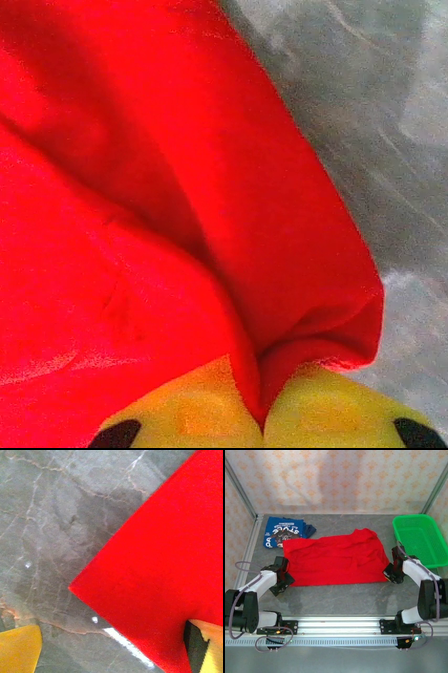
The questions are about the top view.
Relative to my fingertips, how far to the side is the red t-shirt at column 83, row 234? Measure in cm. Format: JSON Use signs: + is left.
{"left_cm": 4.5}
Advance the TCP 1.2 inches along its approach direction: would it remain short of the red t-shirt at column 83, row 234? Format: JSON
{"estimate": false}
